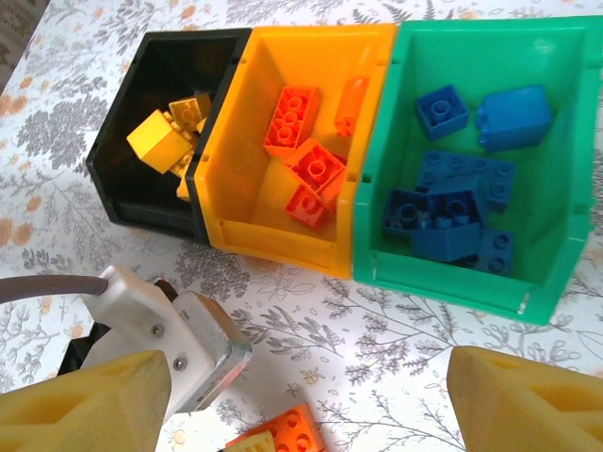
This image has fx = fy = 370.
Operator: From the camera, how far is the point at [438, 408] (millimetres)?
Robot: about 243 millimetres
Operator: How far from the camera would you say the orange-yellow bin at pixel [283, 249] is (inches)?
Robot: about 10.8 inches
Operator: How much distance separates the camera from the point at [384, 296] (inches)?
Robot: about 10.9 inches
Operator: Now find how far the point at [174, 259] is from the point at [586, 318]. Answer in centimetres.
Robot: about 32.7 centimetres
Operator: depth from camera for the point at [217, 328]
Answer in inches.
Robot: about 6.3 inches
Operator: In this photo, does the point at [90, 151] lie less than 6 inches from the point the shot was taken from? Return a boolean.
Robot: false
